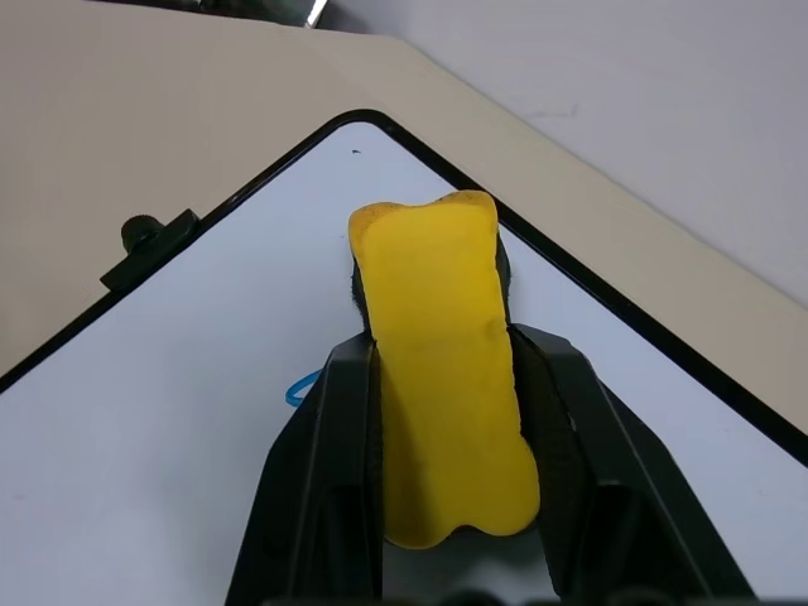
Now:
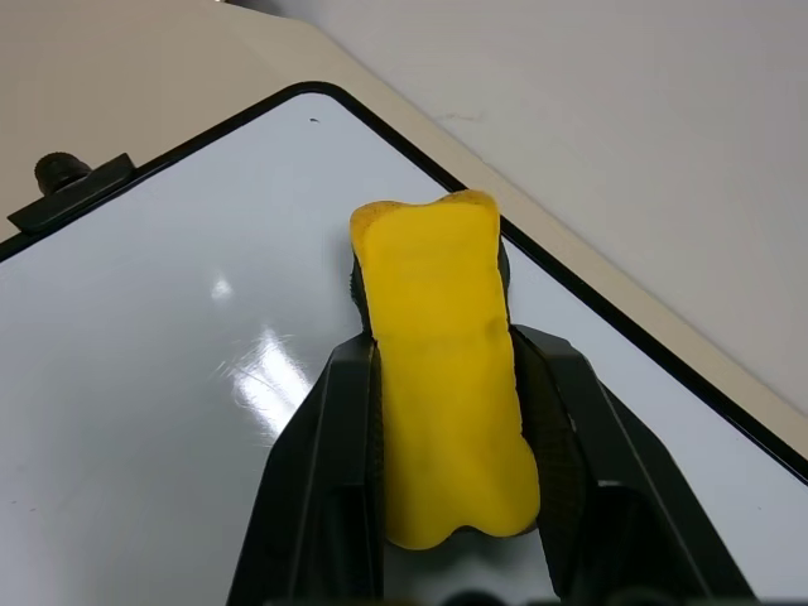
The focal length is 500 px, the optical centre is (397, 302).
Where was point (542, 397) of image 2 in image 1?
on the gripper
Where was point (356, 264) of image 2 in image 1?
on the gripper
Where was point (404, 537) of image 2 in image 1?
on the gripper
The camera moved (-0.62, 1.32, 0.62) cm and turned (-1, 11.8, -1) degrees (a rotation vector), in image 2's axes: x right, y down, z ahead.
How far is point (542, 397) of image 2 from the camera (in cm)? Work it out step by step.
In image 1: it moves with the camera, so can't triangulate
Estimated depth ≈ 8.1 cm
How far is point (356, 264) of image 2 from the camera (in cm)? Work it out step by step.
In image 1: it moves with the camera, so can't triangulate
Estimated depth ≈ 10.2 cm
